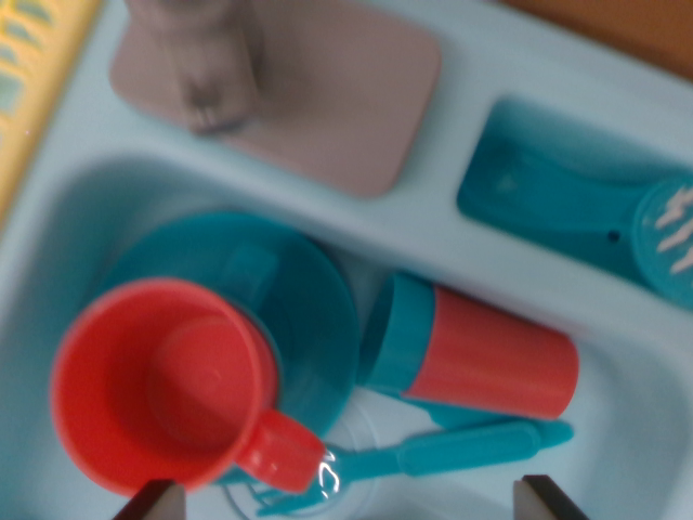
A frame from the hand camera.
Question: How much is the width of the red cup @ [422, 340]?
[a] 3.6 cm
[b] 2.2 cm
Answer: a

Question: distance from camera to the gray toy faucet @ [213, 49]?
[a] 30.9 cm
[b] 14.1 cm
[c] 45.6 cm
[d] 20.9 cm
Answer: b

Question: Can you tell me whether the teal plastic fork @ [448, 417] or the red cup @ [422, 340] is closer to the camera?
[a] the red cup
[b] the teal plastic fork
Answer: a

